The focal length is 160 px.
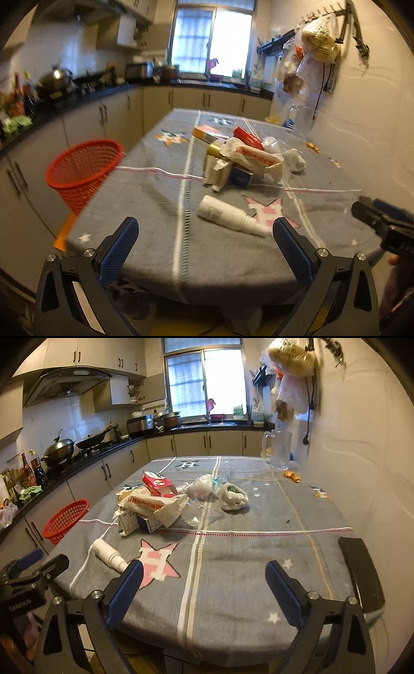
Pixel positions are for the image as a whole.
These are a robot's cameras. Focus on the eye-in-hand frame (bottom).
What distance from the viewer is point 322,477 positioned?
22.25 inches

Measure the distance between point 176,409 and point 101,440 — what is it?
129.2 centimetres

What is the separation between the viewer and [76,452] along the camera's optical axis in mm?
1130

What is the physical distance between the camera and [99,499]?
3.442 ft

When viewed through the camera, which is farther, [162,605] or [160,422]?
[160,422]

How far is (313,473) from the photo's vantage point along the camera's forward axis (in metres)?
0.646

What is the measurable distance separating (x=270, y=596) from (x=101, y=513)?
1.386 ft

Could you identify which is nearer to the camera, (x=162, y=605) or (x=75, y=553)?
(x=162, y=605)

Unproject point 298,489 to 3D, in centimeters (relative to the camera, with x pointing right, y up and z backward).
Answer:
(28.0, 8.2, -40.7)

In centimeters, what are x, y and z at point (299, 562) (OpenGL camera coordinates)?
(15.0, -7.2, -20.8)

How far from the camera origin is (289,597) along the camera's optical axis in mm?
68

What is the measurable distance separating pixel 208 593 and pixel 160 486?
212mm

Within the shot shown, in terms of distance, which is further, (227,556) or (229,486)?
(229,486)

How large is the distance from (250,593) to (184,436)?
5.561 feet

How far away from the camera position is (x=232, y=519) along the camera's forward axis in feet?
1.033

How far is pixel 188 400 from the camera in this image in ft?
6.104

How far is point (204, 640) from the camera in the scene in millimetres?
136
